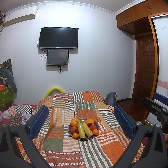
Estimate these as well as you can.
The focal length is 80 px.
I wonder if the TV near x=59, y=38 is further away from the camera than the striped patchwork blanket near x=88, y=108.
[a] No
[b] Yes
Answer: b
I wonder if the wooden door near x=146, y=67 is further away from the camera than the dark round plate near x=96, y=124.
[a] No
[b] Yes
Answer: b
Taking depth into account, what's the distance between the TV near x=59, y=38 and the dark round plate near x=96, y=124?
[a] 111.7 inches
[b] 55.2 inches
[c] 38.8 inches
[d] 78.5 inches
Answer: b
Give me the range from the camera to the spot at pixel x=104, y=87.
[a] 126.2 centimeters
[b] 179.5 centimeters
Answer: b
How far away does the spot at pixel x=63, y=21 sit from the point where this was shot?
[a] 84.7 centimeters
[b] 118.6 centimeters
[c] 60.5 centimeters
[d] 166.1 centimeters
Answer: b
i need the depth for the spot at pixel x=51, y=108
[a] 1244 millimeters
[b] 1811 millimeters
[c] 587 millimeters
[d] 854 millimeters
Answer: c
